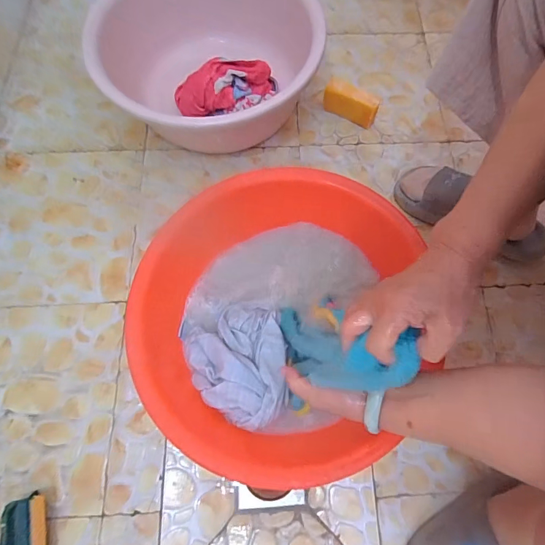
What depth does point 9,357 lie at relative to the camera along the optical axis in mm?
620

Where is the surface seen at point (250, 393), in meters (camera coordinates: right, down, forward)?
(-0.026, 0.158, 0.502)

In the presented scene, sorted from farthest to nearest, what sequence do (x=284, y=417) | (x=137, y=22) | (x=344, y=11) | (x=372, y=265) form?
(x=344, y=11), (x=137, y=22), (x=372, y=265), (x=284, y=417)

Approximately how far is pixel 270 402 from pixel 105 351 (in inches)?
11.19

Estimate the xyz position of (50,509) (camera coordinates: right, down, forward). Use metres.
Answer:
(-0.300, 0.322, 0.557)

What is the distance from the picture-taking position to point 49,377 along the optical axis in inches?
23.93

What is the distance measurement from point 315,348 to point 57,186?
568mm

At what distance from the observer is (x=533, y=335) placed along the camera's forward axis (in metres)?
0.57

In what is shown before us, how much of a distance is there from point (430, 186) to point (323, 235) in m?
0.21

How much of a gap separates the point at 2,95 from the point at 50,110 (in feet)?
0.26

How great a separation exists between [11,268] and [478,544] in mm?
791

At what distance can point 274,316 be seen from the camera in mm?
576

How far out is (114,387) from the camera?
0.60 meters

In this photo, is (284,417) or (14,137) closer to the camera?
(284,417)

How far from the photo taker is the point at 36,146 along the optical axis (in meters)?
0.73

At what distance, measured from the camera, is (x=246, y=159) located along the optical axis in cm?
70.7

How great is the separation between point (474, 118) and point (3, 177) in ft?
2.56

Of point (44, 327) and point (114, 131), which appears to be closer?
point (44, 327)

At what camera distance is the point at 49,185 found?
707 millimetres

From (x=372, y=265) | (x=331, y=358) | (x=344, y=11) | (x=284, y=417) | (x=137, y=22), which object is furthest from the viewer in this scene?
(x=344, y=11)

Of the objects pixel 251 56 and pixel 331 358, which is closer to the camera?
pixel 331 358

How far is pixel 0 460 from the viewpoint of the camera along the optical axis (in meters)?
0.58

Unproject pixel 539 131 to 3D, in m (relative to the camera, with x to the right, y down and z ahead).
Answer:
(0.208, -0.110, 0.268)
